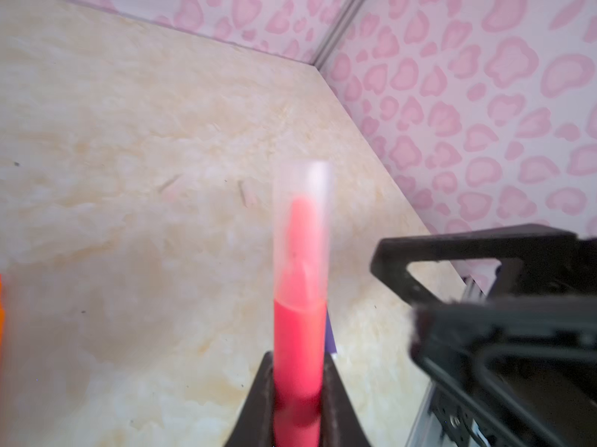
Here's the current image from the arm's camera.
<question>camera to the spot at pixel (x=384, y=112) distance pls
Report lengths in centimeters. Just the number.</question>
<answer>71.3</answer>
<question>Where along the depth axis is the pale translucent pen cap at (x=302, y=216), counting from the camera (centimeters)? Just the number.</question>
<answer>6.1</answer>
<question>Give the depth of the spot at pixel (x=2, y=19) relative to the camera. Report lengths in centimeters. Just the number.</question>
<answer>28.1</answer>
<question>I'd like the distance from the camera to the pink-red pen at (x=298, y=348). Report lengths in centimeters. Just the number.</question>
<answer>6.8</answer>
<question>Give me the direct distance from the spot at pixel (x=2, y=19) to the pink-red pen at (x=298, y=348). Report lengths in centimeters. Just the number.</question>
<answer>47.2</answer>
<question>How far does the camera sit from the spot at pixel (x=313, y=288) (centimeters)? Just the number.</question>
<answer>6.6</answer>
<question>Would you say the spot at pixel (x=547, y=75) is behind the spot at pixel (x=351, y=47), depth-wise, from the camera's view?</question>
<answer>No.</answer>
